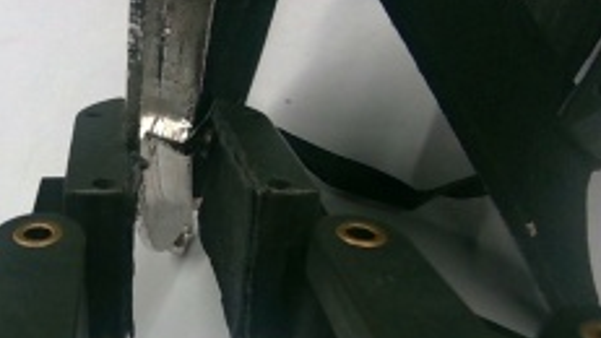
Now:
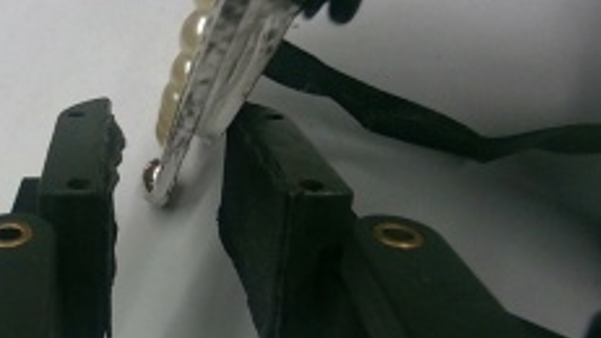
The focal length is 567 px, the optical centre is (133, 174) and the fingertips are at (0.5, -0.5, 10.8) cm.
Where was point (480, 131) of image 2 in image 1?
[411, 185]
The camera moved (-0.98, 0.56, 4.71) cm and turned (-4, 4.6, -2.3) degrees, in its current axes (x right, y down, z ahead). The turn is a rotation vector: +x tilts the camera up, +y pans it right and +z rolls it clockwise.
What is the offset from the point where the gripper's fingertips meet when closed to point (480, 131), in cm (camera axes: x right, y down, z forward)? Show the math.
Match in image 1: (411, 185)
Lens distortion: small
Corrected for the turn = (411, 185) rotated by (4, -4.6, 2.3) degrees = (357, 156)
Shift in x = 357 - 480 = -123 px
Pixels from centre = 357 - 133 = 224 px
Depth = (focal length * move right - pixels from centre * move ahead) / shift = (567 * (-0.98) - 224 * 4.71) / (-123) = (-555.66 - 1055.04) / (-123) = -1610.7 / (-123) = 13.1 cm
Right of the camera = (x - centre x) * depth / focal length = (480 - 133) * 13.1 / 567 = 8.0 cm
Down from the camera = (y - centre y) * depth / focal length = (131 - 174) * 13.1 / 567 = -1.0 cm
Offset = (right, down, depth) - fingertips = (8.0, -1.0, 13.1) - (0.5, -0.5, 10.8) = (7.5, -0.5, 2.3) cm
If I closed now, would that point be between the fingertips? no
